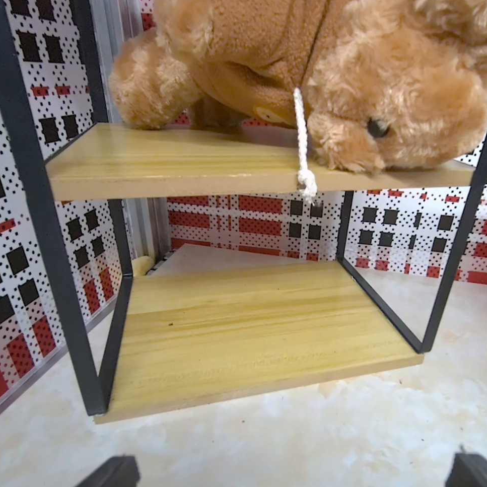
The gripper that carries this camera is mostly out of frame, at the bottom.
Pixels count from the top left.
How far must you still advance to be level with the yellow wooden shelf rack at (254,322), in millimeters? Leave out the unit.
237
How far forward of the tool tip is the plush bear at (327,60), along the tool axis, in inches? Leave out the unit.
7
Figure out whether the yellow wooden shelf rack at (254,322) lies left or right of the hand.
left
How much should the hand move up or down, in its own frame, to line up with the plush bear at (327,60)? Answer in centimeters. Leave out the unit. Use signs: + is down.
-11
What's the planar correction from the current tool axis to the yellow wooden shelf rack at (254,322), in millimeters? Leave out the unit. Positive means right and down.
-40, 110
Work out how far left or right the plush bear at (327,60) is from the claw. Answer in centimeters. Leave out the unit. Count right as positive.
2
